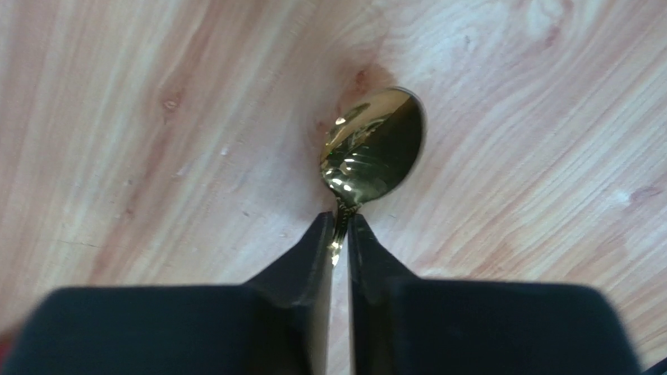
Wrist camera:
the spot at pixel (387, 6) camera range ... 11.5 centimetres
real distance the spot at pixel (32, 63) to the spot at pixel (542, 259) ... 21.4 centimetres
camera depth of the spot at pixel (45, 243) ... 16.6 centimetres
